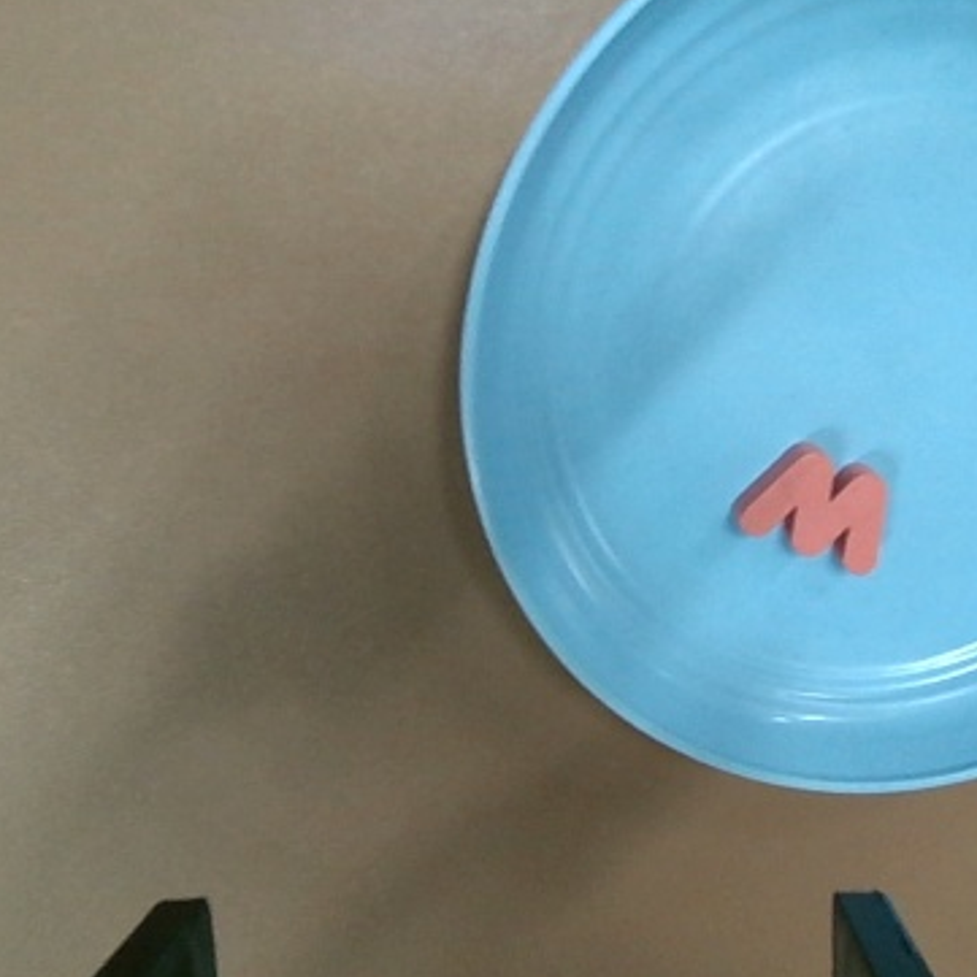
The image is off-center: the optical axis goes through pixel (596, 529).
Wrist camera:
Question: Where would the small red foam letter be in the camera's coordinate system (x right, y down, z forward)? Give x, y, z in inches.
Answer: 2.1, -0.2, 9.4

